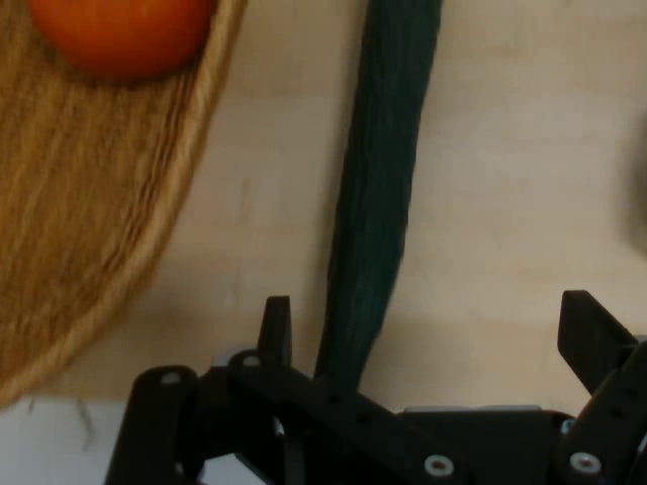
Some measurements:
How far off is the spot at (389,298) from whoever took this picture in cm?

28.5

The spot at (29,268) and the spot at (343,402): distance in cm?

24.7

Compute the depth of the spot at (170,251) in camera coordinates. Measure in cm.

31.1

